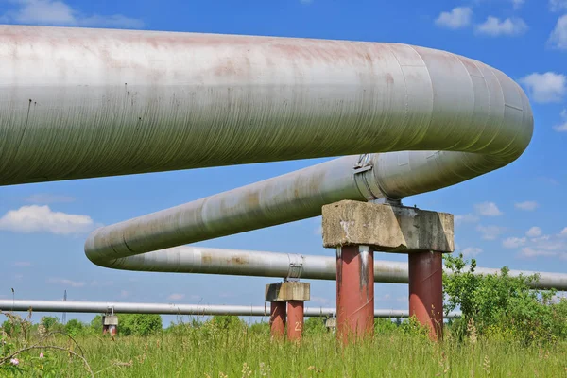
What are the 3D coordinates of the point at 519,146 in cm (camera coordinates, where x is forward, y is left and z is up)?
(816, -294, 54)

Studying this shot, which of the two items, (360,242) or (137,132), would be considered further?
(360,242)

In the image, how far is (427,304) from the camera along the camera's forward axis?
10000 mm

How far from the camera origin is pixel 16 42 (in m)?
4.10

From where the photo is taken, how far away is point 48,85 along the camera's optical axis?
4.11 m

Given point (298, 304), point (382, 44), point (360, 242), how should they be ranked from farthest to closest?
point (298, 304)
point (360, 242)
point (382, 44)

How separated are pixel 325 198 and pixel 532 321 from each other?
6.15 metres

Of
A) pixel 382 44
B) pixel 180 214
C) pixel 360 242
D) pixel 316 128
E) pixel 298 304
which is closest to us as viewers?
pixel 316 128

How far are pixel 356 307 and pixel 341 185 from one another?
2165mm

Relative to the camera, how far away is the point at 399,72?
6.35 metres

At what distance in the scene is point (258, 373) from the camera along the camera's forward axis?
568cm

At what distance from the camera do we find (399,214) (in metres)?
9.67

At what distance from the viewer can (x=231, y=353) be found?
636 centimetres

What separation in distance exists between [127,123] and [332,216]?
17.3 ft

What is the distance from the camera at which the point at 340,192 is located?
10445mm

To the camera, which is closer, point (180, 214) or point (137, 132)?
point (137, 132)

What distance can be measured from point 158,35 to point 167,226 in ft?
32.7

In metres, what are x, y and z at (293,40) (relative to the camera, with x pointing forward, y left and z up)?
(5.70, -0.09, 1.29)

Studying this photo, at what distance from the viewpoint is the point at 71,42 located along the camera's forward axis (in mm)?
4336

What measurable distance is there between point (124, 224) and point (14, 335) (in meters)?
8.34

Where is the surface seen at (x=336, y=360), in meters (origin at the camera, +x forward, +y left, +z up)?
(6.15, -0.50, -1.61)

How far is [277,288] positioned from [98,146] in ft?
45.6

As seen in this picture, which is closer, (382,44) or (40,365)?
(40,365)
